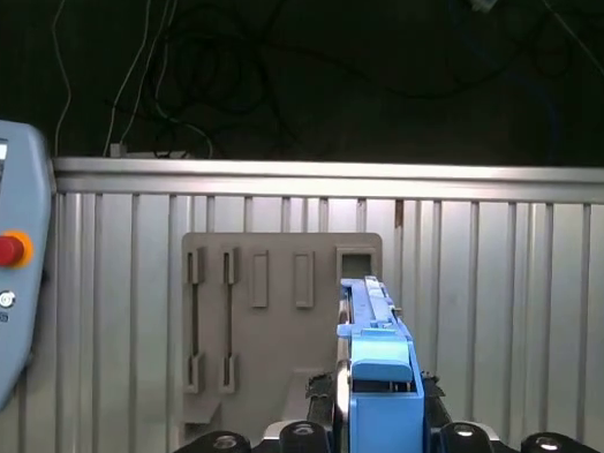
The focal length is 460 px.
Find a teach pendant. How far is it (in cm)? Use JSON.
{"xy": [20, 319], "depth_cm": 44.4}
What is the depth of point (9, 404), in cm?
48.1
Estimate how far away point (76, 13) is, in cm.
132.9
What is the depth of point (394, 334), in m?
0.147
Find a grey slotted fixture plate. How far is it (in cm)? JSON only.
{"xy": [262, 319], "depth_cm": 47.3}
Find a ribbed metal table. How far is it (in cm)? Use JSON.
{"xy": [549, 319], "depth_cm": 48.2}
